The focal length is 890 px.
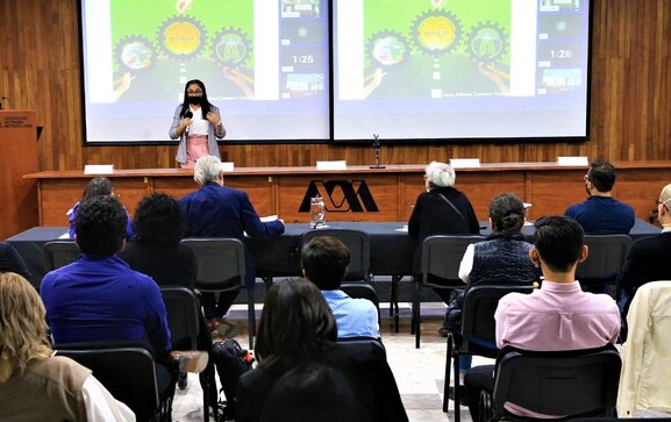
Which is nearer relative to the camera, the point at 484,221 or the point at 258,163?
the point at 484,221

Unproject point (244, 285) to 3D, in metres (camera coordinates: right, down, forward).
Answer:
(-0.56, 0.46, 5.51)

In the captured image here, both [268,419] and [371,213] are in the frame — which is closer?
[268,419]

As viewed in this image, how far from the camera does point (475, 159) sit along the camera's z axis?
8985 millimetres

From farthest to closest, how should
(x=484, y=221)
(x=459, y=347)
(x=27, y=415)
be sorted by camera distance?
(x=484, y=221)
(x=459, y=347)
(x=27, y=415)

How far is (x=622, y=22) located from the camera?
995 centimetres

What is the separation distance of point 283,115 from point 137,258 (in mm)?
5912

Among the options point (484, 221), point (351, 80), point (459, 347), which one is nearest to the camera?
point (459, 347)

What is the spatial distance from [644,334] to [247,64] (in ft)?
23.3

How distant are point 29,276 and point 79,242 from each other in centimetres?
119

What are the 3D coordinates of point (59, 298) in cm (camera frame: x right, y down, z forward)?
(-98, 31, 311)

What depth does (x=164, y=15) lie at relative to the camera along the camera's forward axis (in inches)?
383

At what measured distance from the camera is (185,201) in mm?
5662

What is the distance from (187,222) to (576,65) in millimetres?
5746

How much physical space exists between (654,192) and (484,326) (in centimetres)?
486

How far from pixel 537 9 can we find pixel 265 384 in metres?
8.27

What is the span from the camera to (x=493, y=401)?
311 cm

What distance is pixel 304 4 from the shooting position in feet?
32.0

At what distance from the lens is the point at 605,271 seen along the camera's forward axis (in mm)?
5397

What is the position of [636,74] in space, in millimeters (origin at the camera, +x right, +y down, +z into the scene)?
(3319, -1499, 10011)

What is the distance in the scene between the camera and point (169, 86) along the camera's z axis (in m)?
9.89

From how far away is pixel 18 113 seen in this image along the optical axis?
318 inches

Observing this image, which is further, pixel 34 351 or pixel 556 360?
pixel 556 360
